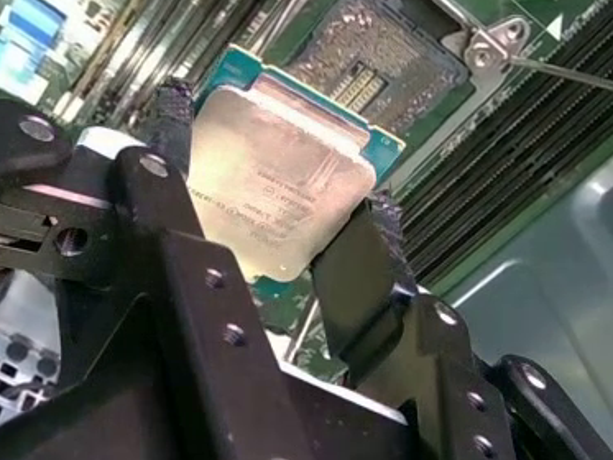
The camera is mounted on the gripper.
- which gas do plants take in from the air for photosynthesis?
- carbon dioxide
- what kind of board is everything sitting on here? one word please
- motherboard
- Is the distance from the camera to the spot at [166, 322] greater than the distance to the spot at [398, 273]? Reply YES or NO.
- NO
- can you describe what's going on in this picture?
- a black two-fingered gripper is holding a computer processor with a shiny metal top and green edges. behind it is a green circuit board with an open socket and rows of long dark slots.
- What is the distance between the camera and the spot at [140, 446]?
- 6.5 centimeters
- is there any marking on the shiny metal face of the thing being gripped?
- yes, there are several lines of small printed or etched text on it.
- From the camera, how far is the cpu at [294, 156]?
- 14.6 centimeters
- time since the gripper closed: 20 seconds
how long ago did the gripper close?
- the gripper closed 20 seconds ago.
